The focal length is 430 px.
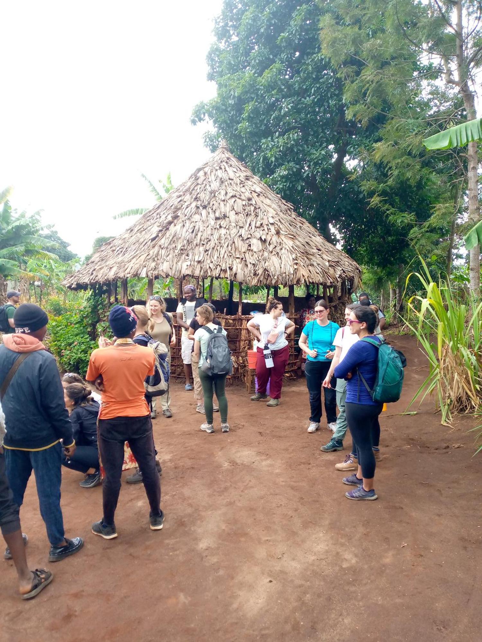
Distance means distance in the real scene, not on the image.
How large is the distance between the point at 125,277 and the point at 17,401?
20.4ft

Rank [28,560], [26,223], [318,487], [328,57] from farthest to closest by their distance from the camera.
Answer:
[26,223], [328,57], [318,487], [28,560]

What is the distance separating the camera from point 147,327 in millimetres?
5641

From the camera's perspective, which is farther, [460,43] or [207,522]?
[460,43]

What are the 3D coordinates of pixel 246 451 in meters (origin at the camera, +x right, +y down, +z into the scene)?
(0.07, 1.55, 5.05)

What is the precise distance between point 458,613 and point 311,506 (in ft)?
4.74

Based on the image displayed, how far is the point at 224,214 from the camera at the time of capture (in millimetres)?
9227

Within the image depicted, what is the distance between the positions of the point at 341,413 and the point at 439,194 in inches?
403

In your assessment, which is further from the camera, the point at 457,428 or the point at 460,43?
the point at 460,43

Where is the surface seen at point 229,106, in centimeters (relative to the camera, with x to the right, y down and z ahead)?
(-36, -686, 1366)

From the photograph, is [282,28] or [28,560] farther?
[282,28]

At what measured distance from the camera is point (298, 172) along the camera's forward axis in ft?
41.7

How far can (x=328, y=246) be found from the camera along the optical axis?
10.8 meters

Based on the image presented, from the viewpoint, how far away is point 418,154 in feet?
37.7

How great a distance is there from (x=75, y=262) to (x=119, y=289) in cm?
1238

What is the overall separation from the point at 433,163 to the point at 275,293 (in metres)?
5.59

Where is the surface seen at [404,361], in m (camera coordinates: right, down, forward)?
(1.46, 0.36, 3.82)

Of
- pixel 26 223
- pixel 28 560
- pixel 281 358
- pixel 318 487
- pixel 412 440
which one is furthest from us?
pixel 26 223

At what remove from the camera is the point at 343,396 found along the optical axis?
4.69 m

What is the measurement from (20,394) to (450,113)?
11.0 metres

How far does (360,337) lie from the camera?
395 cm

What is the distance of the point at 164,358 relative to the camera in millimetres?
5250

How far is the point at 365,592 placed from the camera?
2.69m
